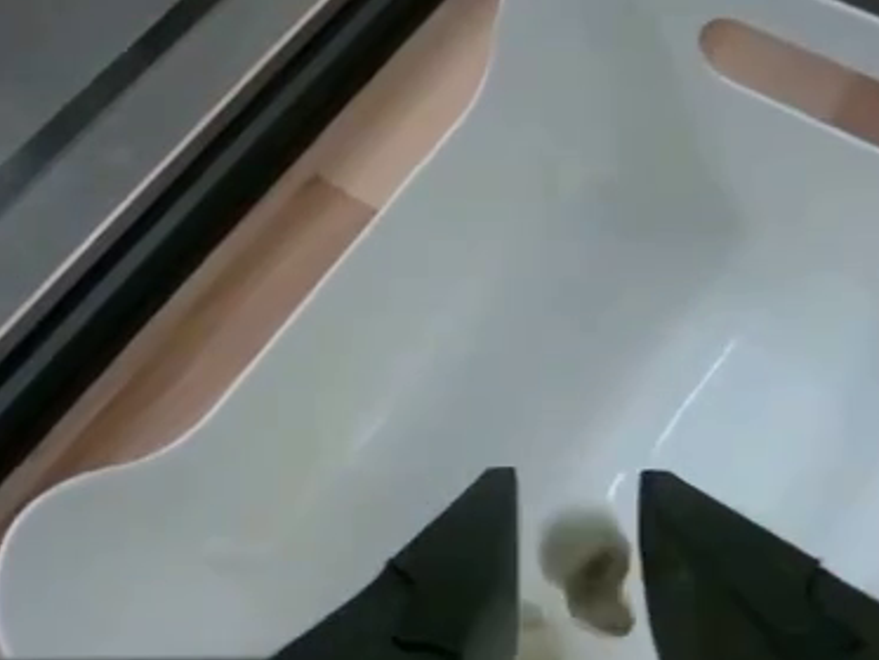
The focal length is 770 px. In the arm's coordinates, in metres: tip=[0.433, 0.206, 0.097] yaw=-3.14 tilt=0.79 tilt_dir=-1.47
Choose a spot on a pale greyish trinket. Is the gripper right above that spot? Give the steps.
Pale greyish trinket: at (580, 569)
Spot straight below the gripper: (587, 599)
Error right in the image ~ -0.002 m
Error up in the image ~ 0.007 m
Image right, in the arm's axes = (cos(yaw), sin(yaw)) = (cos(-3.14), sin(-3.14)) = (-1.000, -0.002)
Image up, in the arm's axes = (-sin(yaw), cos(yaw)) = (0.002, -1.000)
Move = error right * image right + error up * image up = -0.002 * (-1.000, -0.002) + 0.007 * (0.002, -1.000) = (0.002, -0.007) m
New position = tip + move = (0.433, 0.206) + (0.002, -0.007) = (0.435, 0.199) m
Length of the move = sqrt(0.002**2 + (-0.007)**2) = 0.007 m
Lined up (within 0.02 m)? 0.007 < 0.02, so yes
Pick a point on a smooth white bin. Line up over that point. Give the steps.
Smooth white bin: at (340, 364)
Spot straight below the gripper: (587, 599)
Error right in the image ~ -0.059 m
Error up in the image ~ 0.052 m
Image right, in the arm's axes = (cos(yaw), sin(yaw)) = (cos(-3.14), sin(-3.14)) = (-1.000, -0.002)
Image up, in the arm's axes = (-sin(yaw), cos(yaw)) = (0.002, -1.000)
Move = error right * image right + error up * image up = -0.059 * (-1.000, -0.002) + 0.052 * (0.002, -1.000) = (0.059, -0.052) m
New position = tip + move = (0.433, 0.206) + (0.059, -0.052) = (0.492, 0.154) m
Length of the move = sqrt(0.059**2 + (-0.052)**2) = 0.079 m
Lined up before the move (within 0.02 m)? 0.079 >= 0.02, so no
